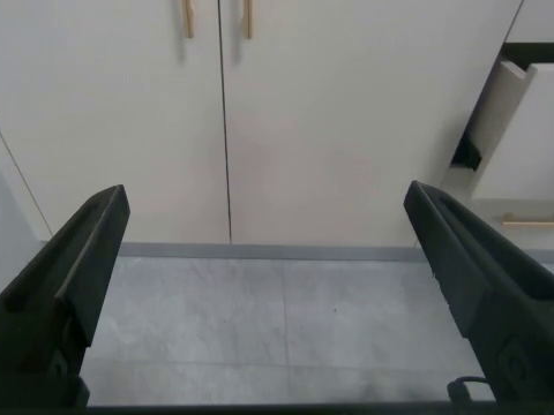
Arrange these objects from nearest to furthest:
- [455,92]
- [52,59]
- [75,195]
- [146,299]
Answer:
[52,59] → [455,92] → [75,195] → [146,299]

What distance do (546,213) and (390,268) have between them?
13.49 inches

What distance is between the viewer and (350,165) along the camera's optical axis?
0.723 metres

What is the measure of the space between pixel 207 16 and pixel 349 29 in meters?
0.204

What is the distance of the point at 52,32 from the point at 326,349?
0.774m

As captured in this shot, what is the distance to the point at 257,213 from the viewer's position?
0.798 m

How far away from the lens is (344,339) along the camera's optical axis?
2.765 feet

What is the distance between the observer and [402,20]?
550mm

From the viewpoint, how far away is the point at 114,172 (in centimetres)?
69.8

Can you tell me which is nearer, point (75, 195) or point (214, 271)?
point (75, 195)

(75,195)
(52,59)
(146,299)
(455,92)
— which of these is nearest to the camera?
(52,59)

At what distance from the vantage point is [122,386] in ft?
2.388

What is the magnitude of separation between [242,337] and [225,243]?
21.2cm

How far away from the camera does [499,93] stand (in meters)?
0.624

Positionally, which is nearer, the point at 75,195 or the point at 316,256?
the point at 75,195

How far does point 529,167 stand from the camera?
0.655 m

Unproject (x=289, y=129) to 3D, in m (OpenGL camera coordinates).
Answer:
(0.020, 0.135, -0.662)

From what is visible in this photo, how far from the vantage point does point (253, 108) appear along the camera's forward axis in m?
0.630

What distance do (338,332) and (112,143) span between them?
2.032 ft

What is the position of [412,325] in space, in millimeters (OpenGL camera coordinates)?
(304, -267, -872)

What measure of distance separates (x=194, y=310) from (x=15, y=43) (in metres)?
0.626

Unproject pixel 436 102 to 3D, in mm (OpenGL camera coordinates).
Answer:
(261, 173, -644)
